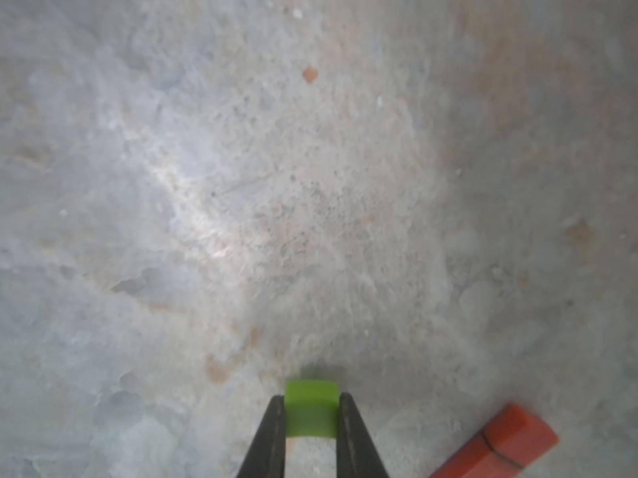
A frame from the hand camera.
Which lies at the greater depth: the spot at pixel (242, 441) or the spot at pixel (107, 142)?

spot at pixel (242, 441)

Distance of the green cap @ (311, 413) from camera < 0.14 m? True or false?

true

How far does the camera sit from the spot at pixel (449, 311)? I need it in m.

0.091

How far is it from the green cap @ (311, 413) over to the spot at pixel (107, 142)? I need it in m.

0.098

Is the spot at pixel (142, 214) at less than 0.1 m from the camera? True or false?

true

